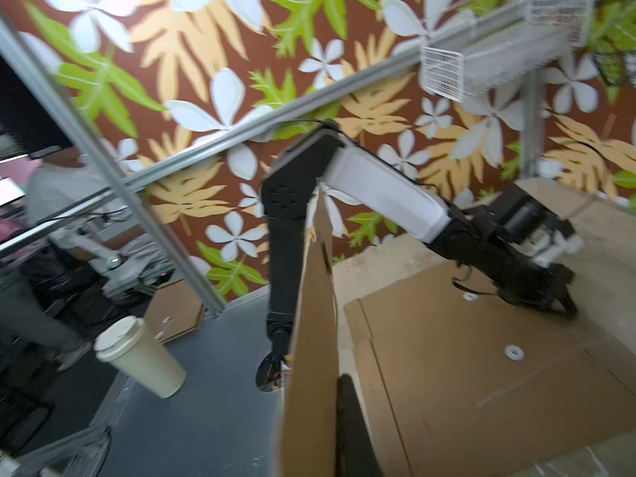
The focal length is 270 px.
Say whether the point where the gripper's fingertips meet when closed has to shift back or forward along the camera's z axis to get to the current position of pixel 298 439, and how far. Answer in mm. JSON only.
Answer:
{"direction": "back", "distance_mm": 39}

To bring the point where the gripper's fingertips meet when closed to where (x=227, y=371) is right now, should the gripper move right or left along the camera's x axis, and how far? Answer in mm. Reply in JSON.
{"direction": "left", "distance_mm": 212}

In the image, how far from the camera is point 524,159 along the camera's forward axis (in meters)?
0.764

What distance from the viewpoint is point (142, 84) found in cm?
57.2

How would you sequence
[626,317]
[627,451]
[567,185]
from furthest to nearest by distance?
[567,185], [626,317], [627,451]

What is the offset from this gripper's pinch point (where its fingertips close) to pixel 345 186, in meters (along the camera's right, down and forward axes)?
(0.030, -0.112, 0.243)

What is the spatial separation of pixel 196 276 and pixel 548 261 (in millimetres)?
794

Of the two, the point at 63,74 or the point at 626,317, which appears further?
the point at 63,74

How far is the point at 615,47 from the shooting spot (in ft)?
1.560

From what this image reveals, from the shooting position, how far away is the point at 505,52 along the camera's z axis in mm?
490

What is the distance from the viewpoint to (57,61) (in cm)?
54.0

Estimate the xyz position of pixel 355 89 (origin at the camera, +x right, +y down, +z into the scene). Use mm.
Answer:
(89, -318, 606)

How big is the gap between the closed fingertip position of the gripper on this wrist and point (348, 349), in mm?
483

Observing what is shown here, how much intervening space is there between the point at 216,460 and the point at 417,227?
1.671 ft

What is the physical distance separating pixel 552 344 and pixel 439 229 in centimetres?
25.9

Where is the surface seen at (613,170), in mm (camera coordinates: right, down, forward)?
(670, -143, 564)

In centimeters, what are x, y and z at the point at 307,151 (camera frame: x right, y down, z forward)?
(-1.1, -9.2, 30.6)

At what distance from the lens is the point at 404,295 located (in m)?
0.588

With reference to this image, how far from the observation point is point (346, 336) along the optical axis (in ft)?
1.883

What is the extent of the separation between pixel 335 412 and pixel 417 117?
0.737m

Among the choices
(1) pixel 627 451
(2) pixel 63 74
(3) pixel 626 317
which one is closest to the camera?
(1) pixel 627 451

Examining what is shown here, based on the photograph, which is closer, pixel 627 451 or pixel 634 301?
pixel 627 451

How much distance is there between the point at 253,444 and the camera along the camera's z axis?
481 mm

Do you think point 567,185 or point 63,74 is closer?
point 63,74

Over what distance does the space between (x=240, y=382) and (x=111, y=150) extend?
1.828 ft

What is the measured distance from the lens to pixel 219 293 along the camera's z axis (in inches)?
32.81

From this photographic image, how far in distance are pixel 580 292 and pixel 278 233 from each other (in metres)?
0.524
